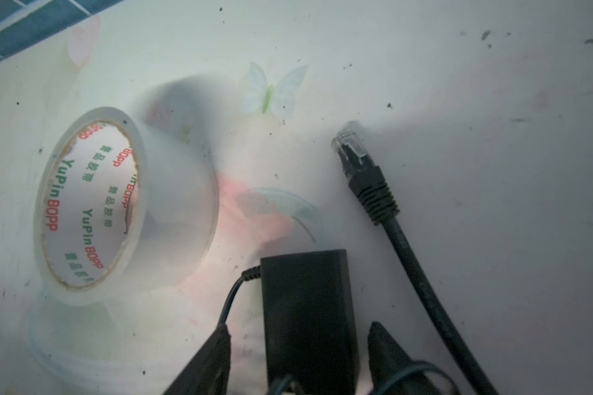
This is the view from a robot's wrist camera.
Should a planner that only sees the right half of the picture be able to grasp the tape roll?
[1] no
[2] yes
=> 1
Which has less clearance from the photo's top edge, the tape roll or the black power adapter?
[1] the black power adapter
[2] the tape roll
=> 2
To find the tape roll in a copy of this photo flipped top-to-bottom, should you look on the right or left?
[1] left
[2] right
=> 1
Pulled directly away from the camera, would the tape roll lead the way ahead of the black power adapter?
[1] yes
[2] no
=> 1
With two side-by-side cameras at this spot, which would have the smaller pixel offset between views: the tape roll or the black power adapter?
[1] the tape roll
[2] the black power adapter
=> 1
